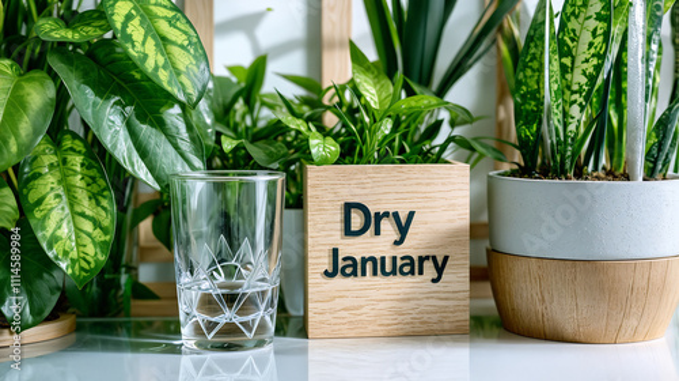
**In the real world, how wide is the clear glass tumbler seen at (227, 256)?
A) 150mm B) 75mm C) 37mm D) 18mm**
B

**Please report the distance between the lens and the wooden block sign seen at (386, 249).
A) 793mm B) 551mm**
A

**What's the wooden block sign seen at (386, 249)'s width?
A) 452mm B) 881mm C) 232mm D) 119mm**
D

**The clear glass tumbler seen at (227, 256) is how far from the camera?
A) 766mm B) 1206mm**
A

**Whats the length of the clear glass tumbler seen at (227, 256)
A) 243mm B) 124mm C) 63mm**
B

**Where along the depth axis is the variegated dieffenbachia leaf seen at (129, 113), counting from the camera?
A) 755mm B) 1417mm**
A

